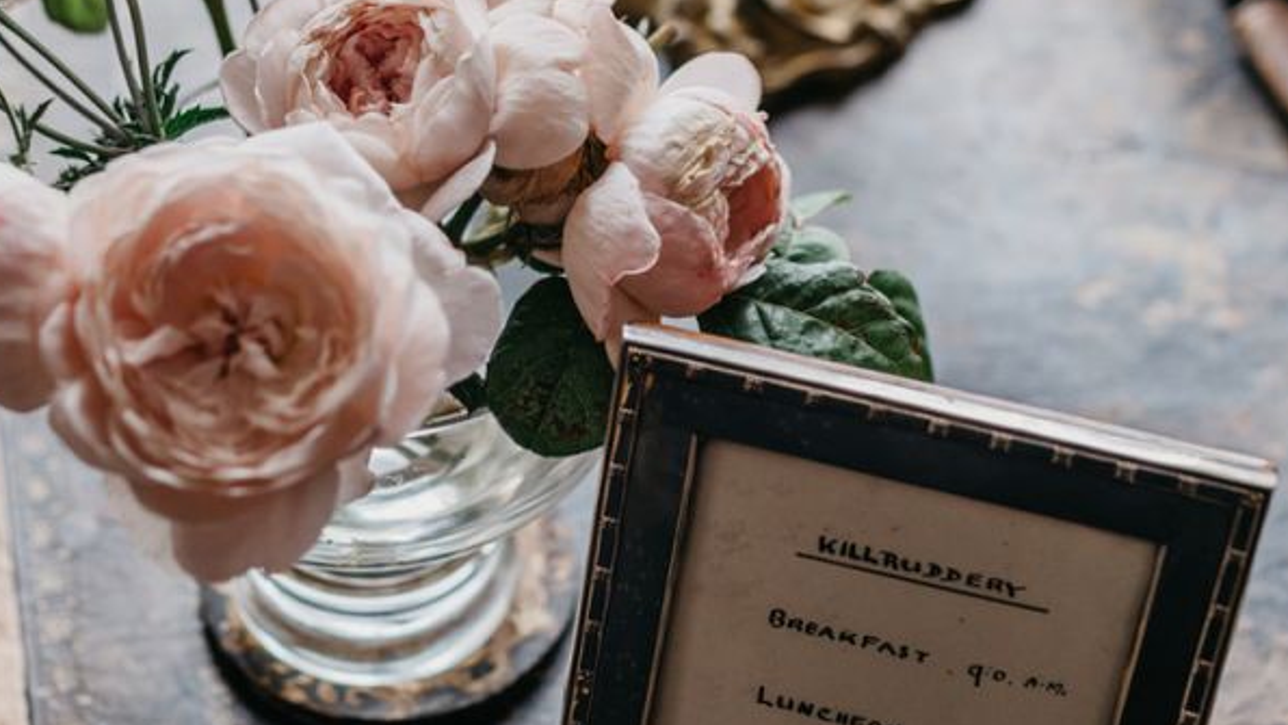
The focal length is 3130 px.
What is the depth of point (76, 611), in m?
0.78
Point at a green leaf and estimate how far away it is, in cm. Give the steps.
Position in the image: (823, 312)
Edges: (734, 291), (925, 343)
Span in pixels = √((925 - 734)² + (343 - 291)²) = 198 px
Physical span ≈ 4.1 cm
Distance from the camera = focal length × physical span / span in pixels = 3130 × 4.1 / 198 = 64.8 cm
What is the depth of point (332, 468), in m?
0.57
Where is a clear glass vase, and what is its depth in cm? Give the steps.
Position in the image: (416, 585)
Edges: (252, 693), (594, 459)
Span in pixels = √((594 - 252)² + (693 - 459)²) = 414 px
Physical span ≈ 9.9 cm
Distance from the camera = focal length × physical span / span in pixels = 3130 × 9.9 / 414 = 74.8 cm
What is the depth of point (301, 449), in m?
0.56
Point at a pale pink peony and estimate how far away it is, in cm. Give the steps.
Position in the image: (254, 334)
Edges: (133, 490), (375, 174)
Span in pixels = √((375 - 133)² + (490 - 174)²) = 398 px
Physical span ≈ 7.2 cm
Distance from the camera = focal length × physical span / span in pixels = 3130 × 7.2 / 398 = 56.6 cm
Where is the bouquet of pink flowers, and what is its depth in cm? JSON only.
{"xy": [310, 120], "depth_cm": 60.5}
